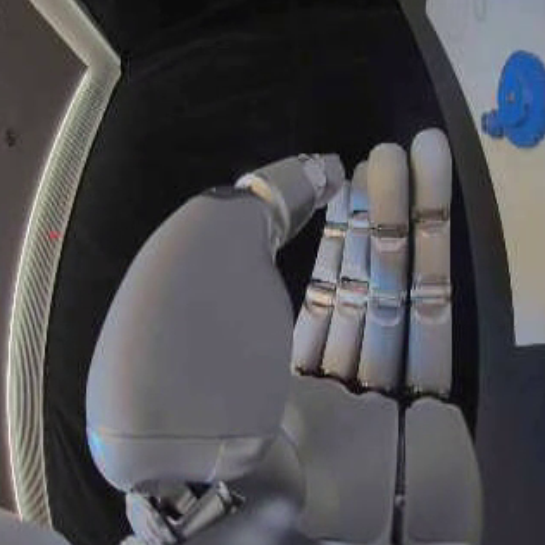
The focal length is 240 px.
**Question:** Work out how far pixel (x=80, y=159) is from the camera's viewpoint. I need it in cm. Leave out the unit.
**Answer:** 116

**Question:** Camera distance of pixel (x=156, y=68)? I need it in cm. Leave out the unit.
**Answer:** 110

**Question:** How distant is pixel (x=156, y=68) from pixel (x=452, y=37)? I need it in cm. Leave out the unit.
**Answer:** 151

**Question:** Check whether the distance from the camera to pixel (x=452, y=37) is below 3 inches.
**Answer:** No

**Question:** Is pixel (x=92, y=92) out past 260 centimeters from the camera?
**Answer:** No

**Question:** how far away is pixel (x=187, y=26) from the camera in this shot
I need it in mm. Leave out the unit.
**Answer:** 1083

